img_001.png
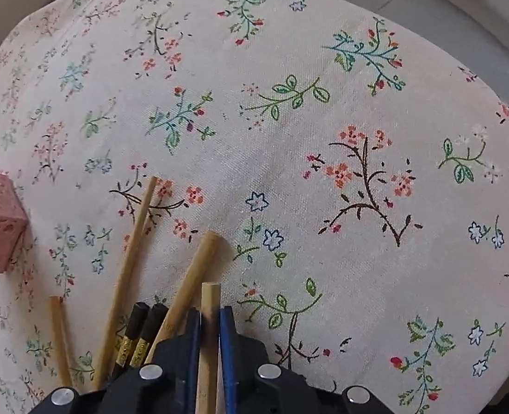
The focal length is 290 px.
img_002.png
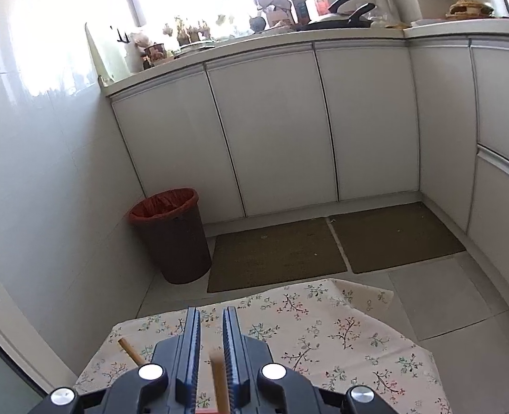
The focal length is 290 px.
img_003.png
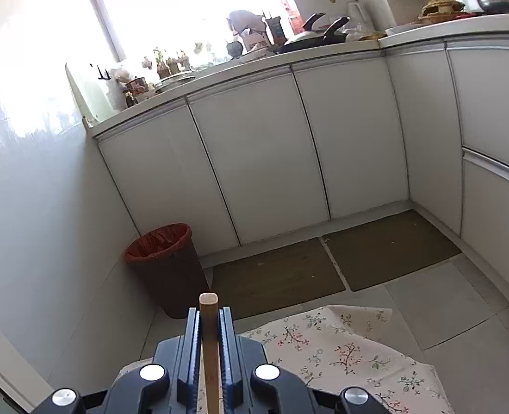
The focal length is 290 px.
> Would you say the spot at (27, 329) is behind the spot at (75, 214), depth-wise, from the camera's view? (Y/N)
N
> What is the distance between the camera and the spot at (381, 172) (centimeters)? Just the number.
111.7
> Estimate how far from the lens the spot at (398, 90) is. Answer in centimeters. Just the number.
95.7
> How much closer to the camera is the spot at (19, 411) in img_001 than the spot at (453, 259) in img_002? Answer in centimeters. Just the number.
67.9
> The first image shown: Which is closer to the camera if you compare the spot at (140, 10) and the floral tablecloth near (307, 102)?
floral tablecloth near (307, 102)
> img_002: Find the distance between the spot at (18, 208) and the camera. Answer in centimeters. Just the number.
47.5
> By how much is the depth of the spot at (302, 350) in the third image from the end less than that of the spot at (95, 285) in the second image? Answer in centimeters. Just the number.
59.8
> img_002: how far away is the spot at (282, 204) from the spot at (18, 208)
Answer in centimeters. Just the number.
95.5
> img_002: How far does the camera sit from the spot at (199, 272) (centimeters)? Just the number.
103.8
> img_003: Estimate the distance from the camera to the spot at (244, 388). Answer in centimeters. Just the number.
6.7
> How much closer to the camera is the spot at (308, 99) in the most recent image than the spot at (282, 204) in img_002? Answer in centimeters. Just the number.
19.3
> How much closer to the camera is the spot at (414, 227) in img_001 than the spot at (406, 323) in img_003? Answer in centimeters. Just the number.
58.8
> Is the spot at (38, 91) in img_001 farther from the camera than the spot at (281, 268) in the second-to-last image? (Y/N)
N
